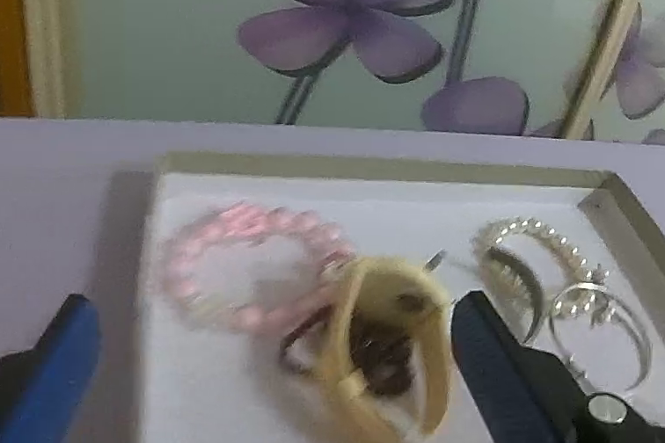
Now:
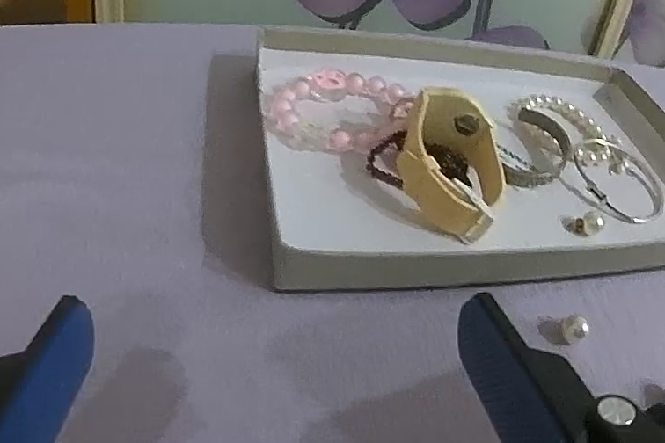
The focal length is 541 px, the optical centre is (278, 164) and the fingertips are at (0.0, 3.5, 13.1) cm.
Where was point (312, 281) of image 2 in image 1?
out of view
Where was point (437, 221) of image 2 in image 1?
[359, 442]
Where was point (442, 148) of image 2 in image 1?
[379, 330]
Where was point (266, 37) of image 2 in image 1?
[172, 159]
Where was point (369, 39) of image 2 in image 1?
[303, 157]
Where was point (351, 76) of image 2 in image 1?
[275, 213]
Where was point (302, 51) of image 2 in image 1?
[217, 175]
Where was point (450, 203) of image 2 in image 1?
[372, 438]
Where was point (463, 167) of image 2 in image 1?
[402, 356]
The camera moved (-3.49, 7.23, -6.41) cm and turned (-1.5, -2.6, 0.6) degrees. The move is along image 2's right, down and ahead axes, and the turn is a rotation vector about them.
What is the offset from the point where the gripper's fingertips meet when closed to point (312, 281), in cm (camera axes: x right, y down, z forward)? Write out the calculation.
Match in image 1: out of view, so can't triangulate
Depth by eye ≈ 20.8 cm
Right of the camera = (x − centre x) × depth / focal length = (312 − 278) × 20.8 / 541 = 1.3 cm
Down from the camera = (y − centre y) × depth / focal length = (281 − 164) × 20.8 / 541 = 4.5 cm
Offset = (right, down, depth) − fingertips = (1.3, 4.5, 20.8) − (0.0, 3.5, 13.1) = (1.3, 1.0, 7.7) cm
Between the fingers? no
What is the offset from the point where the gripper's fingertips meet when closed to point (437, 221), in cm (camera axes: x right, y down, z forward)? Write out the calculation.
Match in image 1: (359, 442)
Lens distortion: too large to triangulate
Depth by eye ≈ 24.1 cm
Right of the camera ≈ 7.3 cm
Down from the camera ≈ 2.7 cm
Offset = (right, down, depth) − fingertips = (7.3, 2.7, 24.1) − (0.0, 3.5, 13.1) = (7.3, -0.8, 11.0) cm
Between the fingers? no
